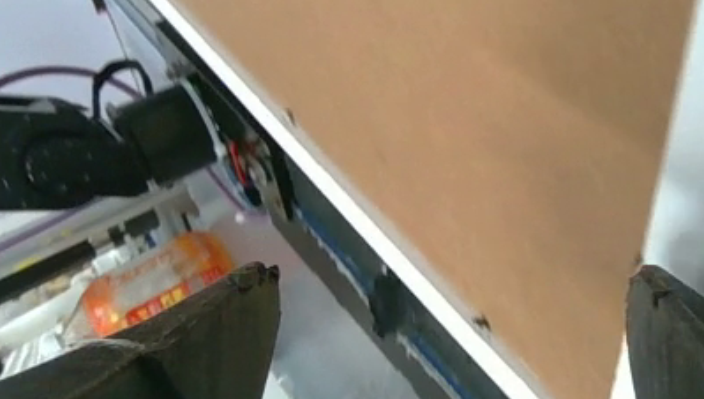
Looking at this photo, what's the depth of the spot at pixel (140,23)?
69.0 centimetres
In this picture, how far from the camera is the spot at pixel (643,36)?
13.4 centimetres
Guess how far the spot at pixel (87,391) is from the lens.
8.8 centimetres
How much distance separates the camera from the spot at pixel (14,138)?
49.1 centimetres
